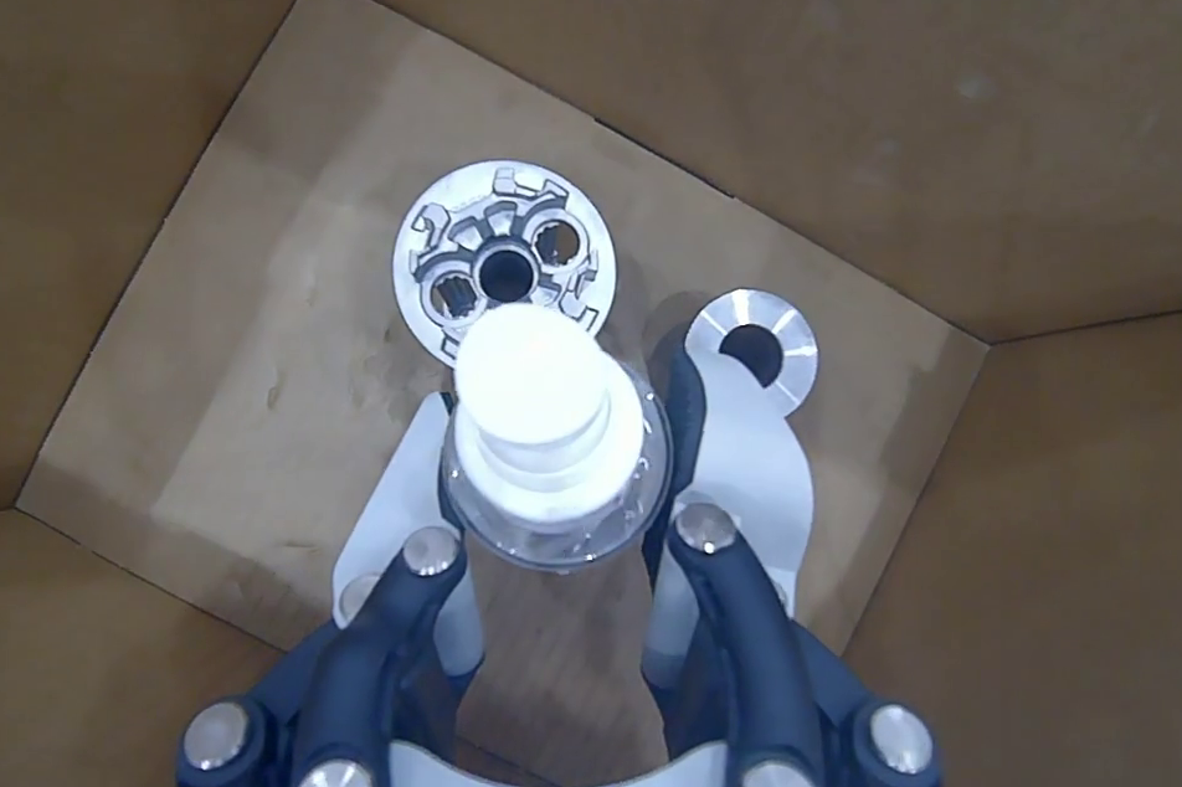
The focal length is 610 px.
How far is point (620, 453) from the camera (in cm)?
8.6
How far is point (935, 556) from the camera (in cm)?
20.6
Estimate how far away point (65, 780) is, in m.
0.121
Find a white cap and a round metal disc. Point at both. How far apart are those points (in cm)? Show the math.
White cap: at (550, 413), depth ≈ 7.6 cm
Round metal disc: at (733, 323), depth ≈ 16.7 cm
Difference across the image ≈ 4.9 cm
Depth difference = 16.7 - 7.6 = 9.1 cm
Distance = sqrt(difference across the image^2 + depth difference^2) = sqrt(4.9^2 + 9.1^2) = 10.3 cm
